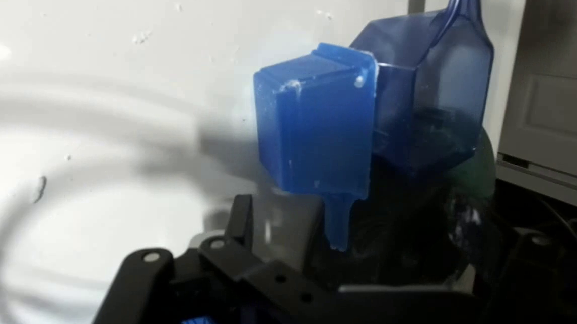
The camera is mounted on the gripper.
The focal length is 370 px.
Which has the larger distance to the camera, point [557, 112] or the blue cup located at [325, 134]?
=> Point [557, 112].
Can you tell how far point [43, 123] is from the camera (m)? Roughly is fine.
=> 0.16 m.
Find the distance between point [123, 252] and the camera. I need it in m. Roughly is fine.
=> 0.20 m.
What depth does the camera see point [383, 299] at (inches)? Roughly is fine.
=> 4 in.
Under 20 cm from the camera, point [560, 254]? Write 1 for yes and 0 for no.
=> 1
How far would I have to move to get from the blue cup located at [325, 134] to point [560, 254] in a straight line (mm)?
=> 101 mm.
